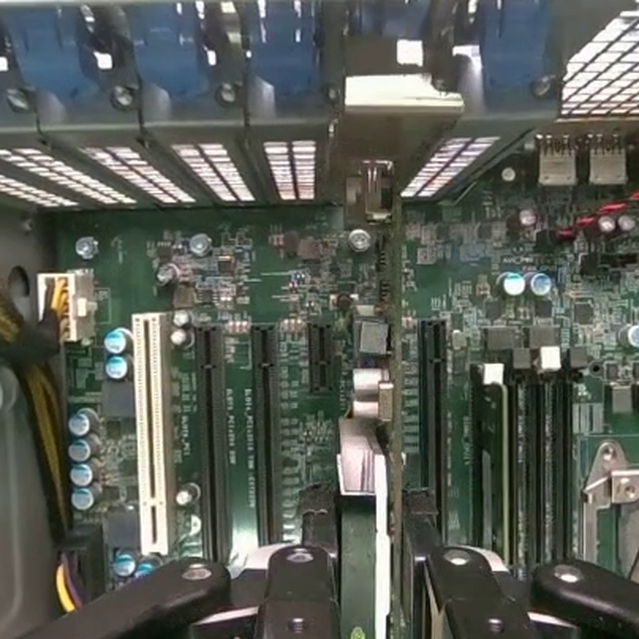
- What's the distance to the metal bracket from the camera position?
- 11.6 cm
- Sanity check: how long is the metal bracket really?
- 2.3 cm
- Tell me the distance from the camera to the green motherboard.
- 23.0 cm
